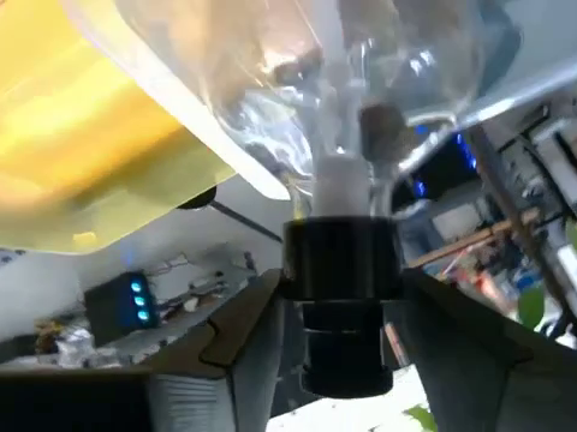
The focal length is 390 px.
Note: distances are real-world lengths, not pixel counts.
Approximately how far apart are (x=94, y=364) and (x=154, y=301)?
88.7cm

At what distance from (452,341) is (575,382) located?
0.030m

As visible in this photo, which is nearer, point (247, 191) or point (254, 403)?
point (254, 403)

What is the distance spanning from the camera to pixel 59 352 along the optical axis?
3647mm

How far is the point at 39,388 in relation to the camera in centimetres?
3.6

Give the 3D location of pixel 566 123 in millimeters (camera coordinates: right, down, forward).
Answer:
(2412, -808, 3198)

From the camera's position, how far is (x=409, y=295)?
0.307 ft

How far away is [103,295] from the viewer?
10.603 ft

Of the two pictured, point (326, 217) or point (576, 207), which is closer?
point (326, 217)

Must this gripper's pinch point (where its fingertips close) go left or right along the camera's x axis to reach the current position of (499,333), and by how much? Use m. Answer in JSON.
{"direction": "right", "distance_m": 0.020}

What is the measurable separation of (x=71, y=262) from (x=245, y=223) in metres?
1.225

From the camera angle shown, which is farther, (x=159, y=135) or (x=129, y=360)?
(x=129, y=360)

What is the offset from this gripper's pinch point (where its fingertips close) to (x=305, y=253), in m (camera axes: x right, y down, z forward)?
(-0.013, -0.010, -0.019)

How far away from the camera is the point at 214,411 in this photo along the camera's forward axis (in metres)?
0.052

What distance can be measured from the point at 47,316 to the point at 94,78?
390.0 cm

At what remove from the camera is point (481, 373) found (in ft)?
0.209

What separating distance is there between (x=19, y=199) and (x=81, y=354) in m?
3.854

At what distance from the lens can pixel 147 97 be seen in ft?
1.065

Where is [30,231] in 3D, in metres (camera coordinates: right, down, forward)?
(-0.229, 0.013, 0.358)

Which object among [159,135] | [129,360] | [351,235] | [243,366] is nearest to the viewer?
[243,366]

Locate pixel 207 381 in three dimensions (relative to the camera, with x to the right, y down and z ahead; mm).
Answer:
(-10, 21, 50)

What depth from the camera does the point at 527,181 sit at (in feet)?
10.696

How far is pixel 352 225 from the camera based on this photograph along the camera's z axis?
0.088 meters

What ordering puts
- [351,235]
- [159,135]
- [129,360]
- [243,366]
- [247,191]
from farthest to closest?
[129,360]
[247,191]
[159,135]
[351,235]
[243,366]

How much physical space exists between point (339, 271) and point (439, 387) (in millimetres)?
32

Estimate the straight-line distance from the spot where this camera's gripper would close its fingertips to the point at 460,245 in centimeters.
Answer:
291.7

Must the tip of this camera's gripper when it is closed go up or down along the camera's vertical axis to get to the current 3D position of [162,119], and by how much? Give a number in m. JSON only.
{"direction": "up", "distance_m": 0.106}
